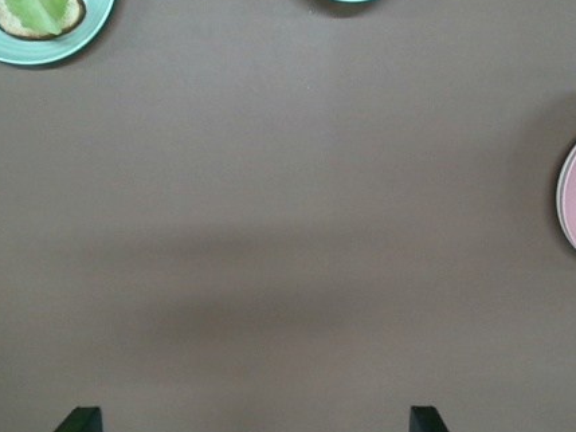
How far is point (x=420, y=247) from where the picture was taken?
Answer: 64.9 centimetres
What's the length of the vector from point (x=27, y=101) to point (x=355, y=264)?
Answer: 42.4 centimetres
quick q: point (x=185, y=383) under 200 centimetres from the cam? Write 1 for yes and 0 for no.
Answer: 1
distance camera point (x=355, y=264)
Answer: 64.6 centimetres
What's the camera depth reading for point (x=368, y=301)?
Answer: 65.7 centimetres
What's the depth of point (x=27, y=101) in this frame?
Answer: 57.9 centimetres
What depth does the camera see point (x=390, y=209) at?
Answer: 63.7 centimetres
